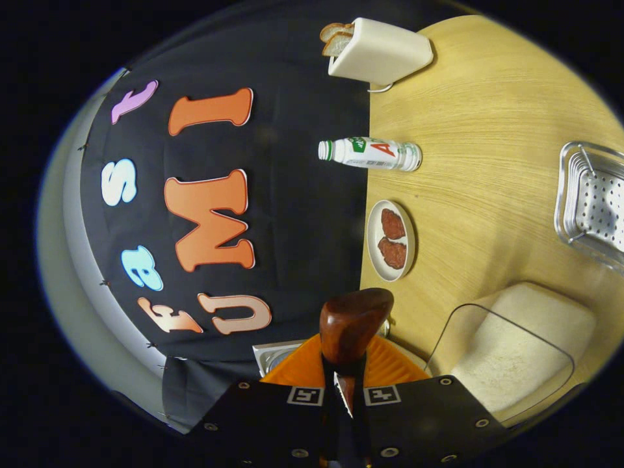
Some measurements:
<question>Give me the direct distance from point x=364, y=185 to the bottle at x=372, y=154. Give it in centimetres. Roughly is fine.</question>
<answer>around 36 cm</answer>
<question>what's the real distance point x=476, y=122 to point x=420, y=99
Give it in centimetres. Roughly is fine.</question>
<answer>around 16 cm</answer>
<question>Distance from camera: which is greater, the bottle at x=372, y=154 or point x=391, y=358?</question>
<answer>the bottle at x=372, y=154</answer>
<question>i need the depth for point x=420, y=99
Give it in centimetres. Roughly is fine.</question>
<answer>around 28 cm</answer>
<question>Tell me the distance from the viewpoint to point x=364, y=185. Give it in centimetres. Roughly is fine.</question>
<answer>around 67 cm</answer>
